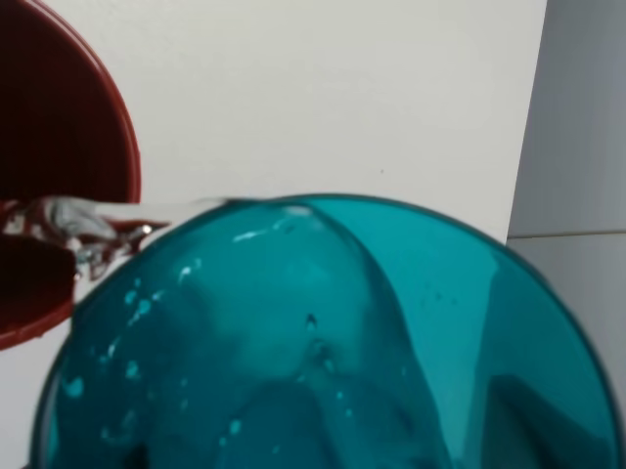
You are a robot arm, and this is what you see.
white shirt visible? nope
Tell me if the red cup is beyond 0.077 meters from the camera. yep
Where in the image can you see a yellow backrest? not in view
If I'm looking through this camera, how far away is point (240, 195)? ~0.272 meters
